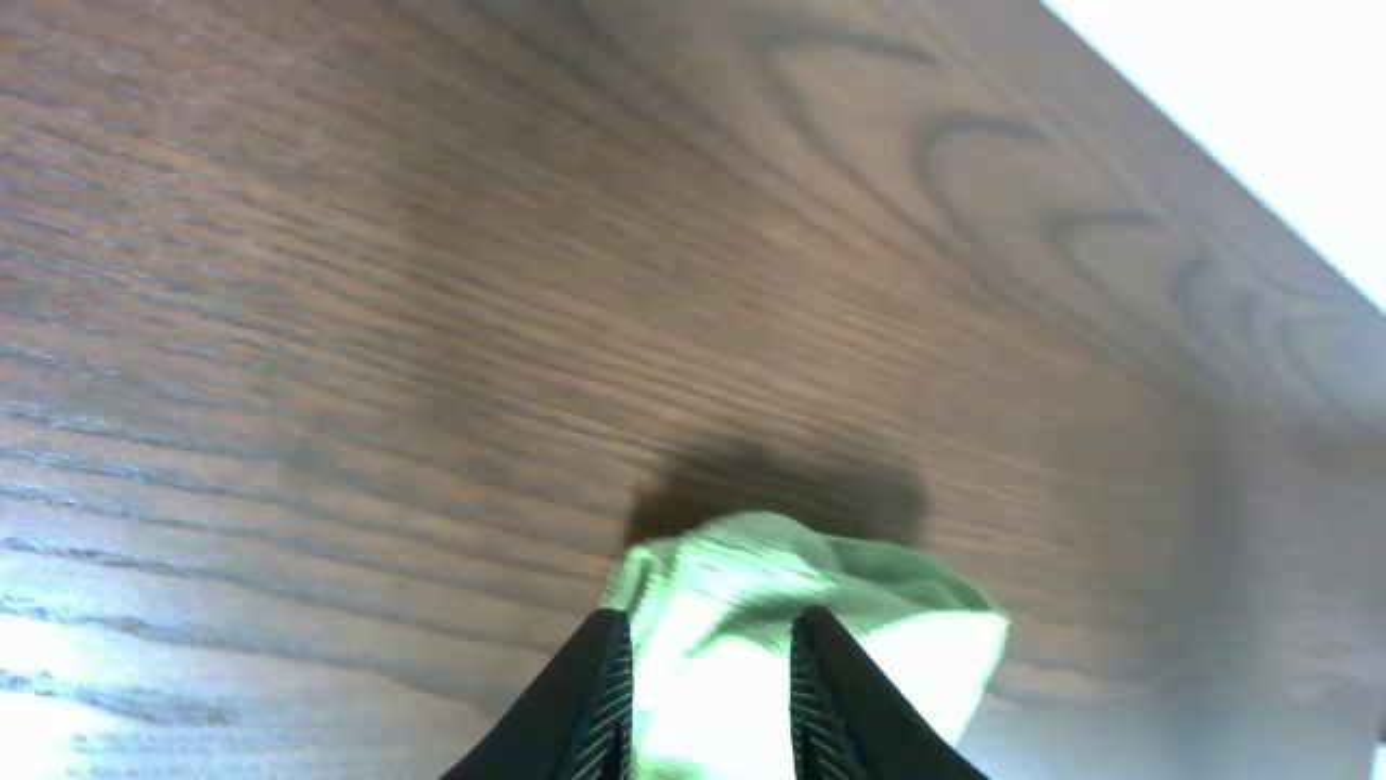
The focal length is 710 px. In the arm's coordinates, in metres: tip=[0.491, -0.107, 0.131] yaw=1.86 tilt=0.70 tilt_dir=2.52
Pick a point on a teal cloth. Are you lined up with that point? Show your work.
Teal cloth: pixel (715, 586)
Where the gripper would land if lowered vertically: (445, 484)
Offset right in the image ~ 0.067 m
Offset up in the image ~ -0.029 m
Image right, in the arm's axes = (cos(yaw), sin(yaw)) = (cos(1.86), sin(1.86)) = (-0.285, 0.958)
Image up, in the arm's axes = (-sin(yaw), cos(yaw)) = (-0.958, -0.285)
Move = offset right * image right + offset up * image up = 0.067 * (-0.285, 0.958) + (-0.029) * (-0.958, -0.285) = (0.009, 0.072) m
Goal = tip + move = (0.491, -0.107) + (0.009, 0.072) = (0.500, -0.035) m
Length of the move = sqrt(0.009**2 + 0.072**2) = 0.073 m
Lined up (within 0.02 m)? 0.073 >= 0.02, so no
